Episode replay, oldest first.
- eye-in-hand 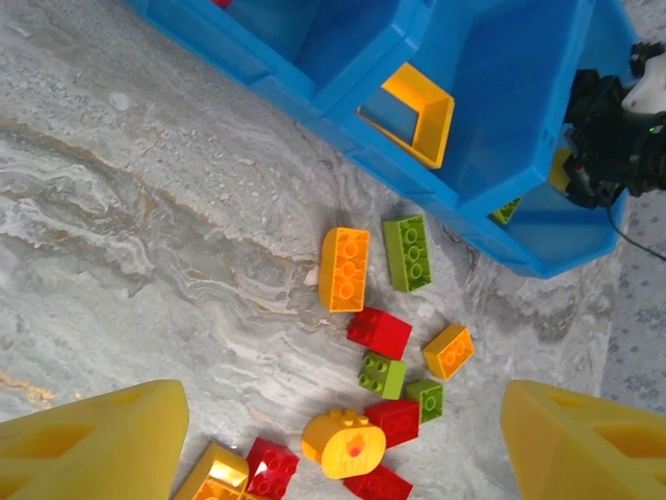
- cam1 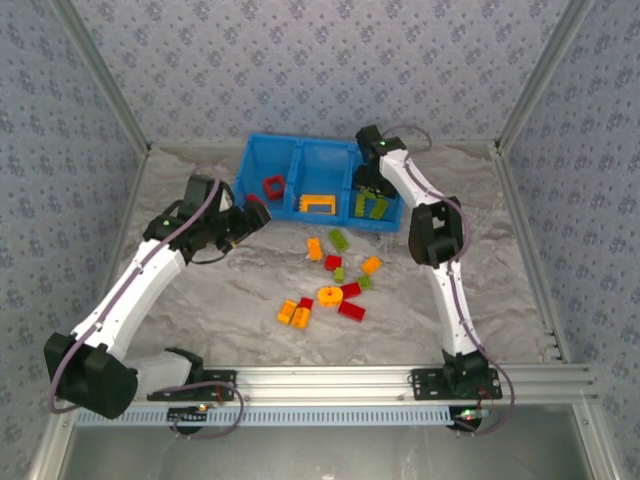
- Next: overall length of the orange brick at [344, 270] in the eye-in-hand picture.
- 2.6 inches
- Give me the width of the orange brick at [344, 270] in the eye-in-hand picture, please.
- 1.5 inches
